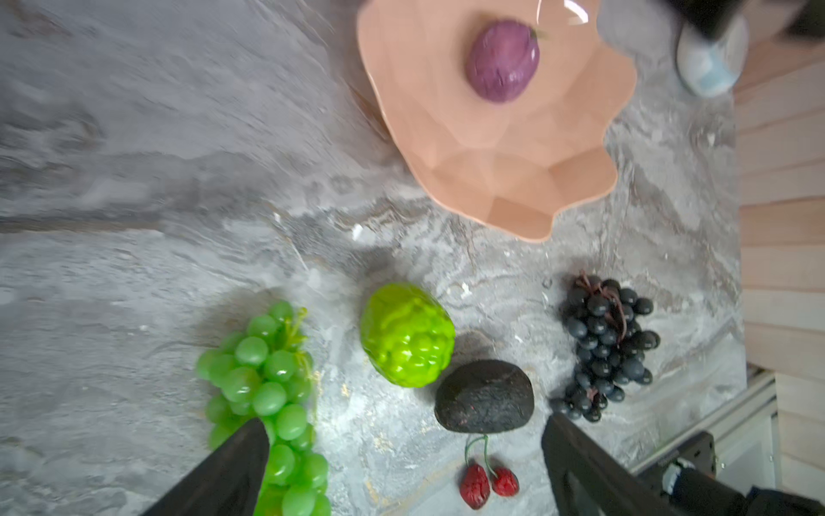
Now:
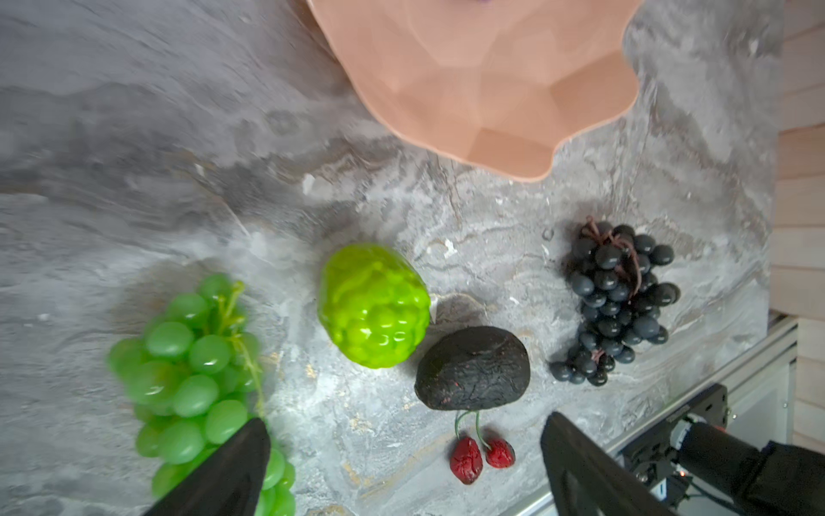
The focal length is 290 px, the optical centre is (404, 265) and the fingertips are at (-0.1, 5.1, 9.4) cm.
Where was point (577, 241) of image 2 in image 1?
[572, 290]
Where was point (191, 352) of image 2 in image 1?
[267, 362]
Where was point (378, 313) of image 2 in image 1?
[418, 339]
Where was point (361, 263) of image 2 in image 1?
[403, 298]
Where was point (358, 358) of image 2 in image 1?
[396, 377]
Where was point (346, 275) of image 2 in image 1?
[391, 307]
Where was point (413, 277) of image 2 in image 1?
[443, 312]
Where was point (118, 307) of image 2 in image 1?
[200, 323]
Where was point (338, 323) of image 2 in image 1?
[385, 345]
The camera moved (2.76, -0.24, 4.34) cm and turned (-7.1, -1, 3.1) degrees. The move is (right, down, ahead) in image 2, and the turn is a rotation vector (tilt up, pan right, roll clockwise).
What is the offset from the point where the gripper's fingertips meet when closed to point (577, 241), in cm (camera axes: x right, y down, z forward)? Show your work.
Same point in image 1: (572, 290)
Lens distortion: small
With the camera's turn undone = (572, 290) rotated by (7.1, 1, -3.1) degrees = (579, 245)
Disparity in y = 245 - 241 = 4 px, too small to triangulate
Estimated depth: about 27.6 cm
Right of the camera: about 16.6 cm
Down from the camera: about -2.2 cm
From the fingertips = (right, down, depth) - fingertips = (16.6, -2.2, 27.6) - (-0.1, 5.1, 9.4) = (16.7, -7.3, 18.2) cm
Would closing now pinch that exact spot? no
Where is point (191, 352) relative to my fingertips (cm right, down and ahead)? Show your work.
Same point in image 1: (267, 362)
Lens distortion: small
With the camera's turn undone = (267, 362) rotated by (7.1, 1, -3.1) degrees = (282, 330)
Disparity in x = 282 - 191 = 91 px
Pixels from centre = 282 - 404 = -122 px
Depth = (focal length * move right - pixels from centre * move ahead) / disparity = (290 * 2.76 - (-122) * 4.34) / 91 = (800.4 - (-529.48)) / 91 = 1329.88 / 91 = 14.6 cm
Right of the camera: about -10.7 cm
Down from the camera: about 4.1 cm
From the fingertips = (right, down, depth) - fingertips = (-10.7, 4.1, 14.6) - (-0.1, 5.1, 9.4) = (-10.6, -1.0, 5.2) cm
Would closing now pinch that exact spot? no
